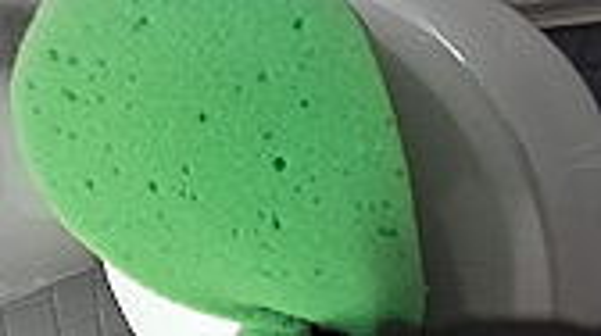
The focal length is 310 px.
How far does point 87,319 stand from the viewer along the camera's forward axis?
2.327ft

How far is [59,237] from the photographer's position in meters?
0.479

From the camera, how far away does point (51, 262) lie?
1.614 ft

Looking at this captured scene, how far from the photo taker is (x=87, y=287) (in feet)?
2.291

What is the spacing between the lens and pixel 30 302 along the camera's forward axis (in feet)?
2.054

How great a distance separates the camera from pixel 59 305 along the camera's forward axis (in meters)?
0.662

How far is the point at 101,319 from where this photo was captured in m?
0.732

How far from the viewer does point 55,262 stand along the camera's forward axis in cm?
49.6

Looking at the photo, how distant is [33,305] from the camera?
631mm
